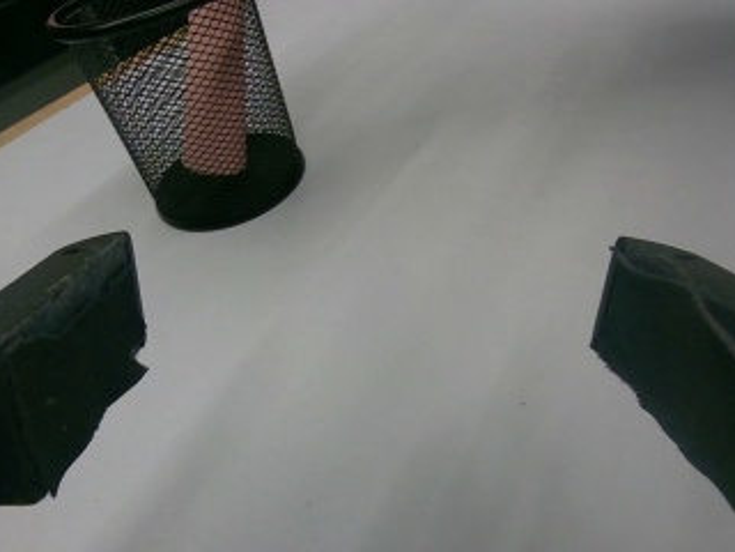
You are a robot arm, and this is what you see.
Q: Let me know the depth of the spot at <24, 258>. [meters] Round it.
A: 0.25 m
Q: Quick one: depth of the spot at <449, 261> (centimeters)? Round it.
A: 20 cm
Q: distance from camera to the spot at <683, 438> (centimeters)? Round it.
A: 8 cm
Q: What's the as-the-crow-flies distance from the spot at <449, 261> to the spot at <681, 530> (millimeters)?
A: 110 mm
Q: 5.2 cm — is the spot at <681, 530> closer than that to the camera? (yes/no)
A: no
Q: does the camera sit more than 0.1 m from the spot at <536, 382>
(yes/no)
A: yes
